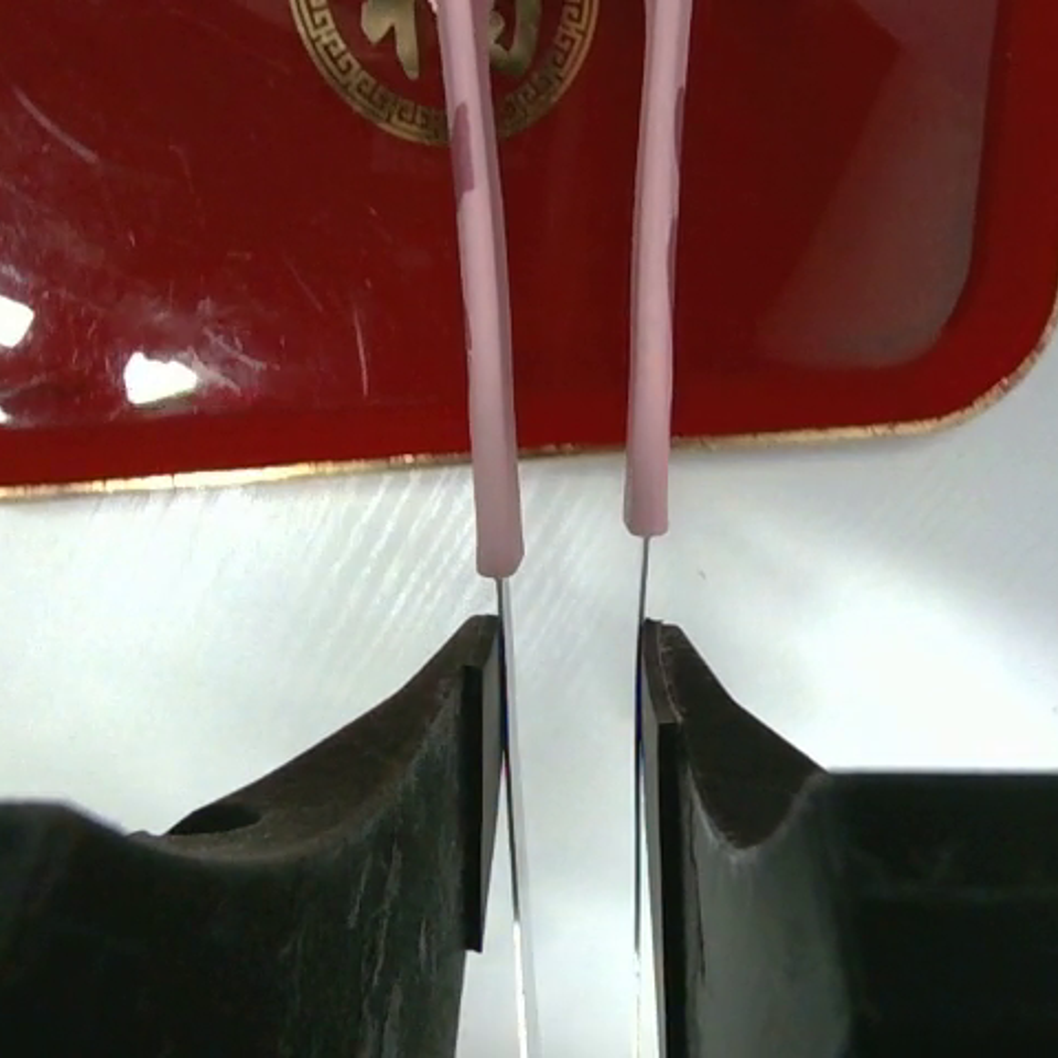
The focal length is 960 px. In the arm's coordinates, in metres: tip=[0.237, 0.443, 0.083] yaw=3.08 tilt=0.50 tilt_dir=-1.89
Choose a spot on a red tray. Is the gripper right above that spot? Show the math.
Red tray: at (87, 210)
Going straight down, the gripper lands at: (545, 488)
Offset right in the picture ≈ -0.084 m
Offset up in the picture ≈ 0.061 m
Picture right, in the arm's axes = (cos(yaw), sin(yaw)) = (cos(3.08), sin(3.08)) = (-0.998, 0.062)
Picture up, in the arm's axes = (-sin(yaw), cos(yaw)) = (-0.062, -0.998)
Move = offset right × picture right + offset up × picture up = -0.084 × (-0.998, 0.062) + 0.061 × (-0.062, -0.998) = (0.080, -0.066) m
Target = tip + move = (0.237, 0.443) + (0.080, -0.066) = (0.317, 0.377) m
Distance to move = √(0.080² + (-0.066)²) = 0.104 m
Lined up (within 0.02 m)? 0.104 ≥ 0.02, so no
